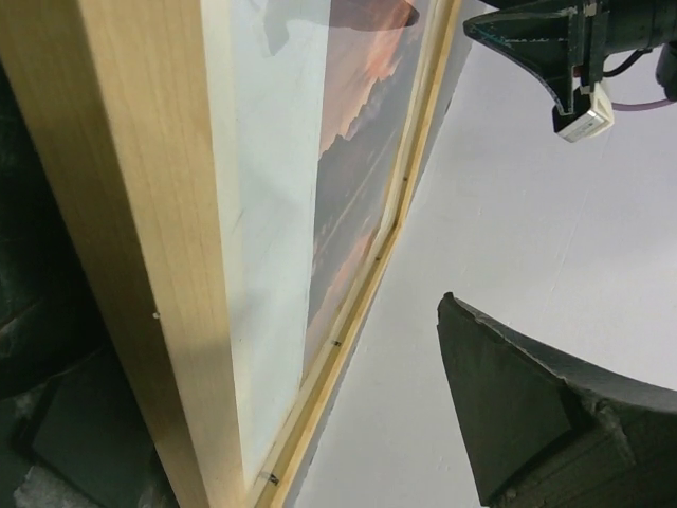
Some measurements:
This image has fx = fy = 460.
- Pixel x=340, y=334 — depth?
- 15.0 inches
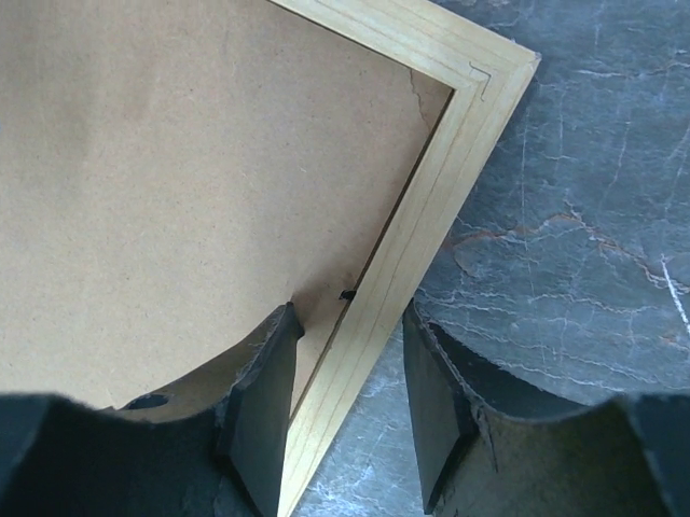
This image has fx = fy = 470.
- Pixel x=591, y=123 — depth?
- 5.0 inches
